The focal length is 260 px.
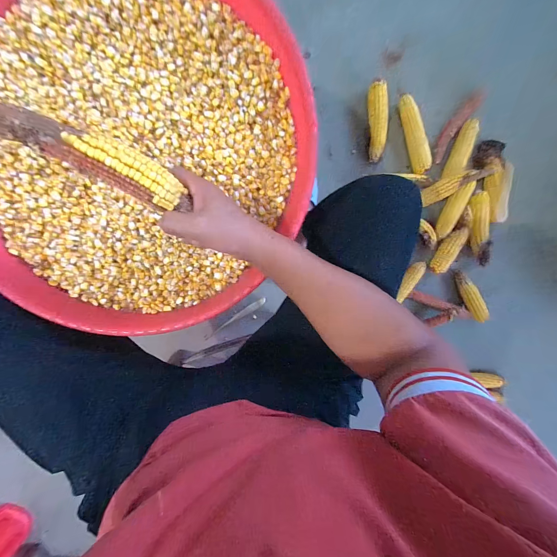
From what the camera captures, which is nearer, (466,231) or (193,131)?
(193,131)

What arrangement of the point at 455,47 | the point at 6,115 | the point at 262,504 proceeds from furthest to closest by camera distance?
the point at 455,47 → the point at 6,115 → the point at 262,504

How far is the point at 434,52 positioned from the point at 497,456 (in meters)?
0.944

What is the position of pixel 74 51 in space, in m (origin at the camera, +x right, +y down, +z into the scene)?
(-0.259, -0.289, 0.327)

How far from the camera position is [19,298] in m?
0.324

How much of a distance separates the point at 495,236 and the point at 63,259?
1.508 m

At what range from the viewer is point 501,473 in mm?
157

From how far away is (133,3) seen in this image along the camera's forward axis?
1.040 feet

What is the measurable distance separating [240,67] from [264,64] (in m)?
0.031

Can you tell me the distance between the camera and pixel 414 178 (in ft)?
2.421

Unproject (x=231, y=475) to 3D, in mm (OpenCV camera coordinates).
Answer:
(-39, 161, 211)

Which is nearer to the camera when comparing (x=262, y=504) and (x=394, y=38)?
(x=262, y=504)

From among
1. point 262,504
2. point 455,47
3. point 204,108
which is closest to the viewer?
point 262,504

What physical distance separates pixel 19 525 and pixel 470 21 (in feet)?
6.202

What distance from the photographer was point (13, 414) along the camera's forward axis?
13.00 inches

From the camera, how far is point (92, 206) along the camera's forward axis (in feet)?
1.130

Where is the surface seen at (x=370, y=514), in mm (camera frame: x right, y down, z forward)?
(58, 149, 162)

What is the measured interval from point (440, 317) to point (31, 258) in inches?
37.51

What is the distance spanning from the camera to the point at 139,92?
1.091ft

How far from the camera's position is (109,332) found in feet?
1.085

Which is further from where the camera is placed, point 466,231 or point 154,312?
point 466,231

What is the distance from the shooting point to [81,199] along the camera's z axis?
34.6cm

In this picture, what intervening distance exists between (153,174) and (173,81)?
186 millimetres
